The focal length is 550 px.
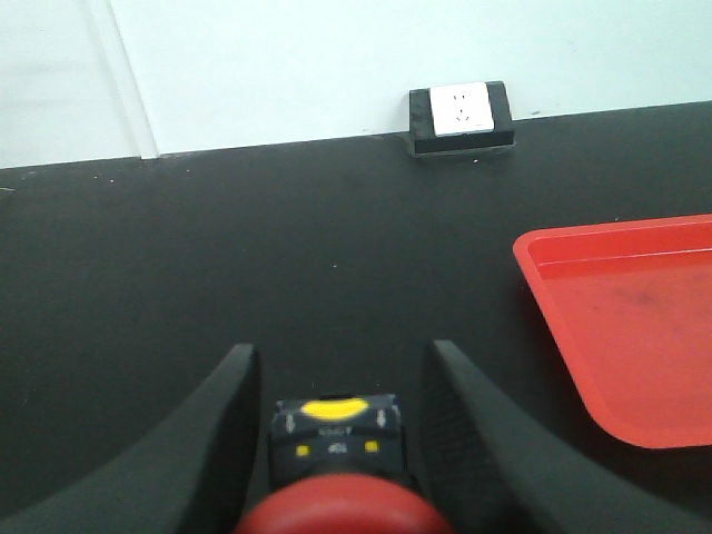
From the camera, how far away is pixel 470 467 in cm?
8.9

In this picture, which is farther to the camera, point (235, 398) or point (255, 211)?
point (255, 211)

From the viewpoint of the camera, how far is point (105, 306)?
599 mm

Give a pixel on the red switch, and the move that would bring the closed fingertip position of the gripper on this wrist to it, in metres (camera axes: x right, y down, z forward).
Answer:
(339, 506), offset (-0.001, 0.008, -0.040)

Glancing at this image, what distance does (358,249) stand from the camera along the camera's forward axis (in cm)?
64.2

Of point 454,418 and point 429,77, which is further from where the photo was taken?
point 429,77

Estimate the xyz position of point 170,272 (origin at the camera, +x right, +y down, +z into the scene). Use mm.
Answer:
(-203, 34, 642)

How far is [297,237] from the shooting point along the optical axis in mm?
678

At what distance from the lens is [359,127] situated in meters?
0.905

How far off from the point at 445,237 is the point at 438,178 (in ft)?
0.478

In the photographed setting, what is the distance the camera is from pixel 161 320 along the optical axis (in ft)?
1.872

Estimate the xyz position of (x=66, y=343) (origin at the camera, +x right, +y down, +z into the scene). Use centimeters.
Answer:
(-28.0, 10.1, 55.5)

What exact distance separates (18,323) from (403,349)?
16.10 inches

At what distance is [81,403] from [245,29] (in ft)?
1.863

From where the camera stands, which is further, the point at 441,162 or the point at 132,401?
the point at 441,162

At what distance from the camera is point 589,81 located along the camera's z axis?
863 mm

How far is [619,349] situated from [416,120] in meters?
0.472

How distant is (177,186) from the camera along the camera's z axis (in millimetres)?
824
